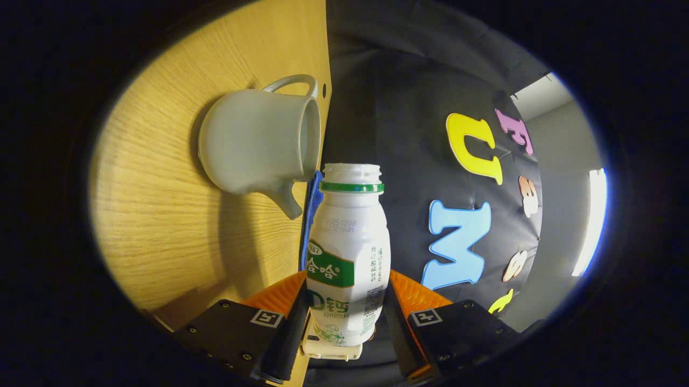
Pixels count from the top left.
What depth does the camera see the point at x=403, y=206 at? Give it in mm.
Answer:
491 millimeters.
Checking: how far is the point at x=415, y=128 from my camera right now? Give it in mm.
Answer:
525 millimeters.
what is distance between the point at x=429, y=303 and the point at x=356, y=156
Give it in mm.
Answer:
500 millimeters.
Depth-wise, the point at x=429, y=303 or the point at x=356, y=156: which comes first?
Answer:
The point at x=429, y=303.
